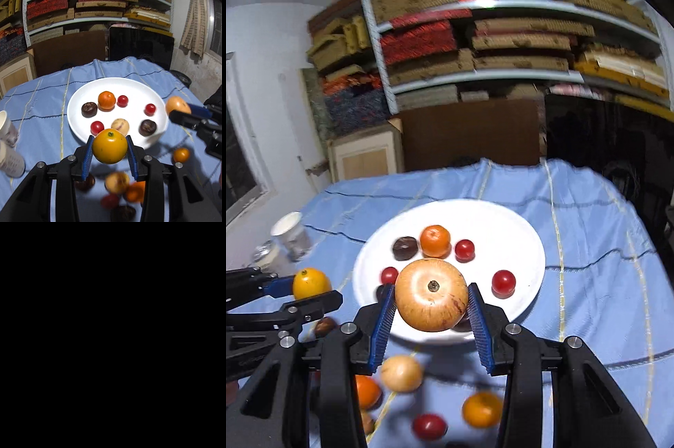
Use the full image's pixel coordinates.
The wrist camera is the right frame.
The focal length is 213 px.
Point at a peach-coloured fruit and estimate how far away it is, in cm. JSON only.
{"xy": [431, 295], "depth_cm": 10.5}
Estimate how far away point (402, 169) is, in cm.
131.9
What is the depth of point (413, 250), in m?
0.32
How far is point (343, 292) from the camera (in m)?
0.30
